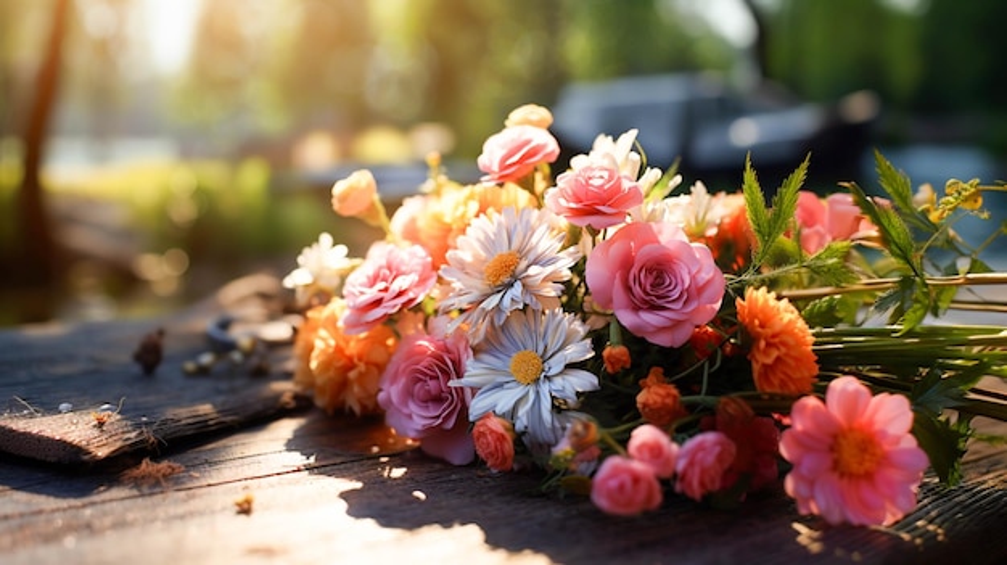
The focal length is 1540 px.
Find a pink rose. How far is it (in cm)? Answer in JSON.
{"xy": [655, 282], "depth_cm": 70.5}
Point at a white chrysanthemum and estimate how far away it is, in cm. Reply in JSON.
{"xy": [530, 372], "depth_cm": 72.0}
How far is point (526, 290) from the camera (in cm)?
72.8
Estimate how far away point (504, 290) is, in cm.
73.2
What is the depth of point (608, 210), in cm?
71.4
